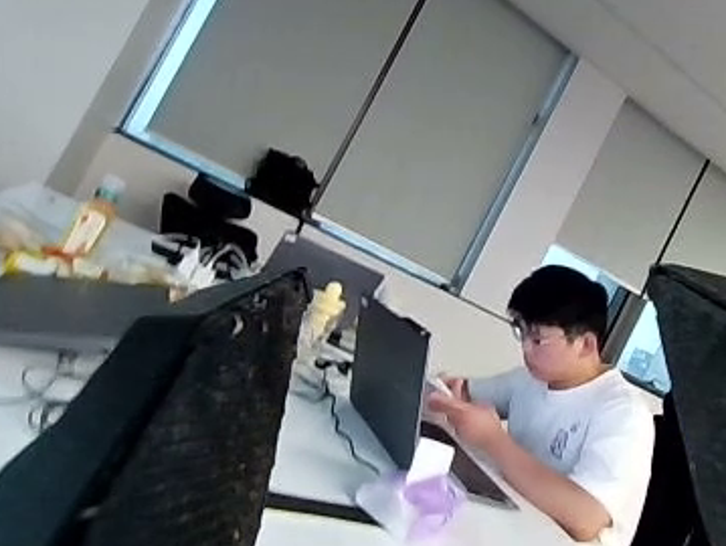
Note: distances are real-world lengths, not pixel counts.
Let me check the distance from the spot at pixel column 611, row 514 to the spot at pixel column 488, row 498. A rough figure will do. about 25 cm
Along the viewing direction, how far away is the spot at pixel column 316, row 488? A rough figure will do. about 81 cm
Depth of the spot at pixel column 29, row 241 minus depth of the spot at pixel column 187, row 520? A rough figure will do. about 109 cm
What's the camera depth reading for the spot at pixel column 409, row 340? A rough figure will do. about 98 cm
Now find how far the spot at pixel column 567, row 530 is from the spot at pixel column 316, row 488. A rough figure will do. about 53 cm
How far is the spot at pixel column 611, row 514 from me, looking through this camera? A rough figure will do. about 108 cm
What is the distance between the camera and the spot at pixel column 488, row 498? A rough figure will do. about 103 cm
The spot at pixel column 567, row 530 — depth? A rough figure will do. about 108 cm
